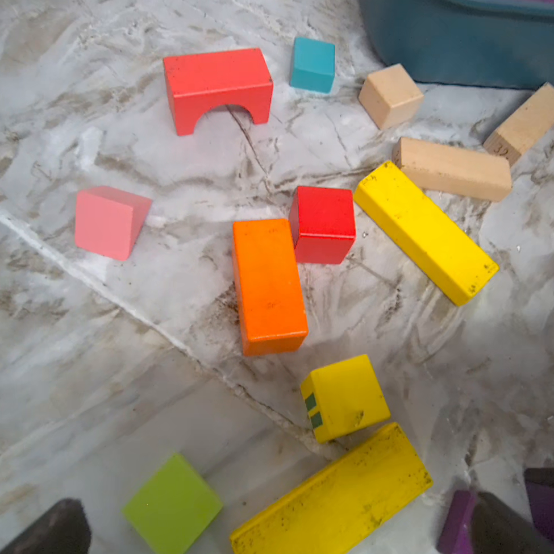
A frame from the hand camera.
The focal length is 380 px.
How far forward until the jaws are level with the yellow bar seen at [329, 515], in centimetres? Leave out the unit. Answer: 4.1
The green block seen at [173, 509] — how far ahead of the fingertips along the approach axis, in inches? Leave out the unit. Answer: 1.5
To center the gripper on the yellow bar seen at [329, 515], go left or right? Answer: right
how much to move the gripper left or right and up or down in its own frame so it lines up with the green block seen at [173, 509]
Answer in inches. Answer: left 1.7, down 2.1
